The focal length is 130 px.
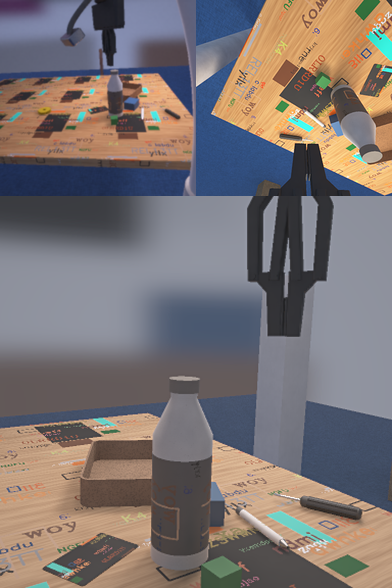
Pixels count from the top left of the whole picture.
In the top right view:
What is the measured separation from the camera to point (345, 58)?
0.995 feet

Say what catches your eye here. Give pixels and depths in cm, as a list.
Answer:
- cube (322,80): 30.9 cm
- bottle (356,122): 23.1 cm
- screwdriver (292,137): 44.1 cm
- tray (389,137): 43.3 cm
- pen (314,118): 39.6 cm
- card (377,80): 32.7 cm

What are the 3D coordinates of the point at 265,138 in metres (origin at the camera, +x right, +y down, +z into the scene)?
(-0.099, 0.142, 0.470)

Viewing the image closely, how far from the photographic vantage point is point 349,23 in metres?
0.265

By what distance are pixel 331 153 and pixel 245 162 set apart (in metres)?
1.965

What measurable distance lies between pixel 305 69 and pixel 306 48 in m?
0.049

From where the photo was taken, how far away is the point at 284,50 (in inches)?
11.84

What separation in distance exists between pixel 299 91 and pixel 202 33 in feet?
3.788

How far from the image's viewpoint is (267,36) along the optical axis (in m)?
0.287

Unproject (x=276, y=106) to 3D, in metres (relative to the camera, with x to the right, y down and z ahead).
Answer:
(-0.051, 0.025, 0.391)

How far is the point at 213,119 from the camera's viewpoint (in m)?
1.602

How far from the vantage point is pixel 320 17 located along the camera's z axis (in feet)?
0.862

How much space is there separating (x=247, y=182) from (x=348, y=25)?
2.885 meters

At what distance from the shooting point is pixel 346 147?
1.562ft

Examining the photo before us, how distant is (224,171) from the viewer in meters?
2.254
